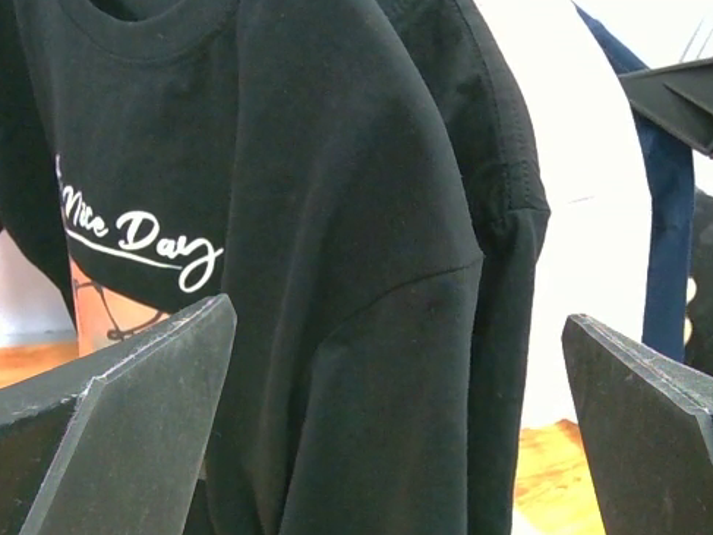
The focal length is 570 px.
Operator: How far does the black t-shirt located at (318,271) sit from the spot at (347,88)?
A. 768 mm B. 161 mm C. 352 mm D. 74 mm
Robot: D.
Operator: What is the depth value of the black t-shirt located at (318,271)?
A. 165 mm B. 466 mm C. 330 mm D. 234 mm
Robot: D.
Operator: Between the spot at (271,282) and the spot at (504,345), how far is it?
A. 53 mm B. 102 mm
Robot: B.
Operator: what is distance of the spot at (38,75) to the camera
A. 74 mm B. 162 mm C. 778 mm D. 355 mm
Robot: D.
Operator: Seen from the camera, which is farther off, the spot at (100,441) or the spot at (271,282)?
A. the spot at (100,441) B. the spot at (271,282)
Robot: B.
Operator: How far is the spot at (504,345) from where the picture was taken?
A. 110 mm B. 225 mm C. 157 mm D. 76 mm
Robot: B.
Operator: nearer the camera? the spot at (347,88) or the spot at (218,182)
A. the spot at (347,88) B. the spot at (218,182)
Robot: A.
